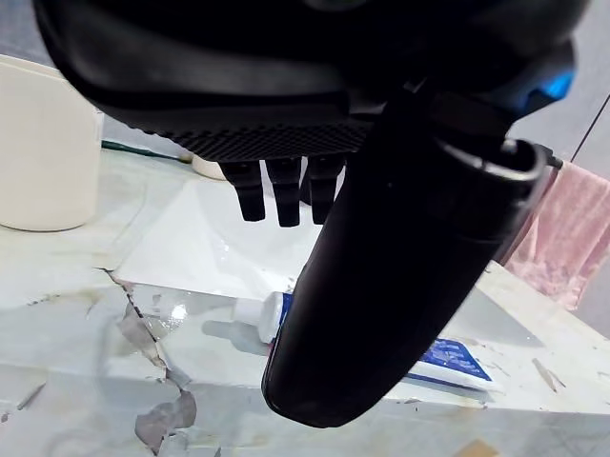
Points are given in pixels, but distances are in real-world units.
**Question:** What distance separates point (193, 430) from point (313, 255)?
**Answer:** Approx. 16.4 centimetres.

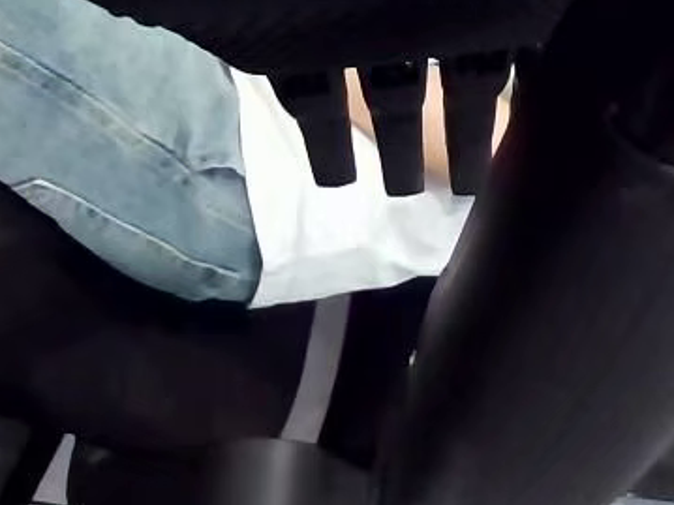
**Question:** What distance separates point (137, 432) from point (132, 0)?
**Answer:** Approx. 40.4 centimetres.

